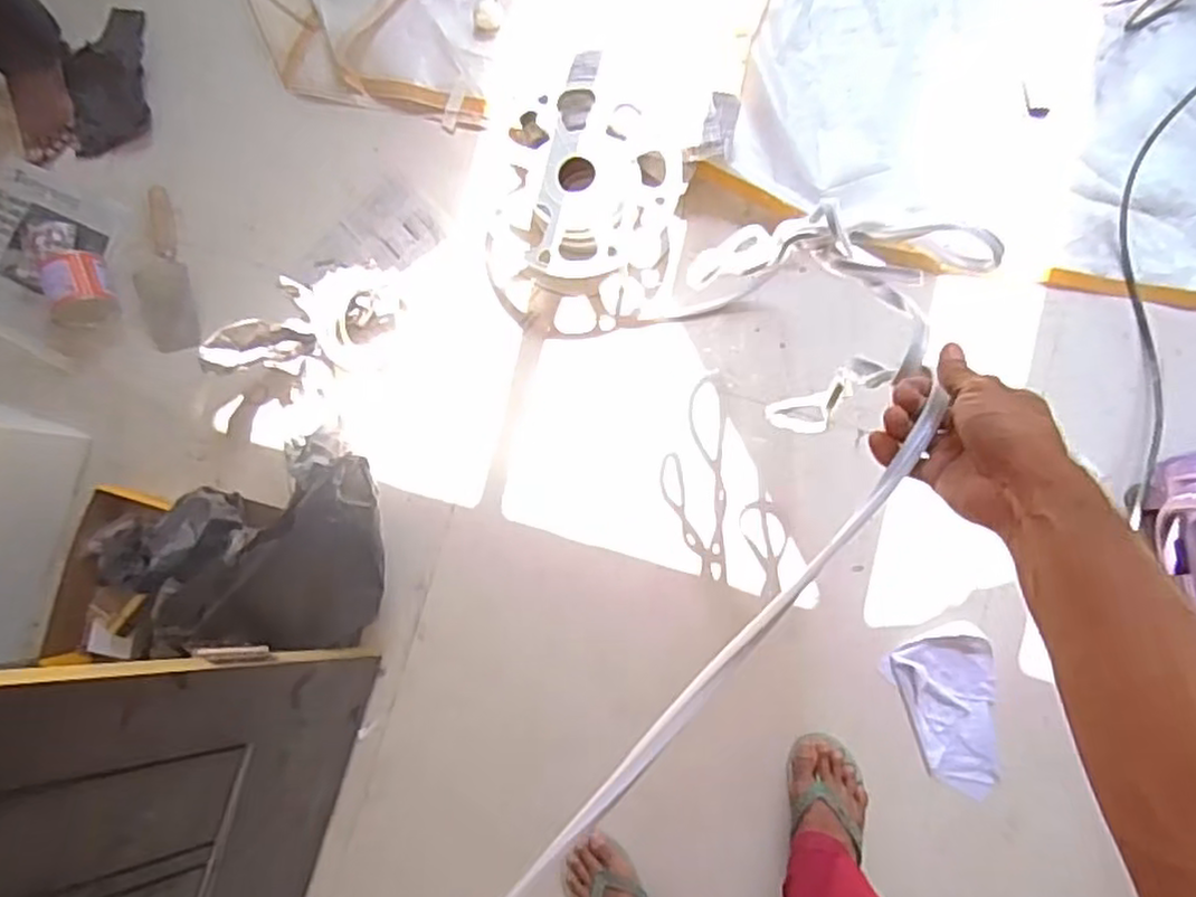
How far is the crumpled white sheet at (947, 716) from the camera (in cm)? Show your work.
Edges: (978, 632), (978, 799)
Physical span ≈ 23.0 cm
Span in pixels = 799 − 632 = 167 px
Focal length ≈ 780 px
Distance = focal length × physical span ÷ span in pixels = 780 × 23.0 ÷ 167 = 107.4 cm
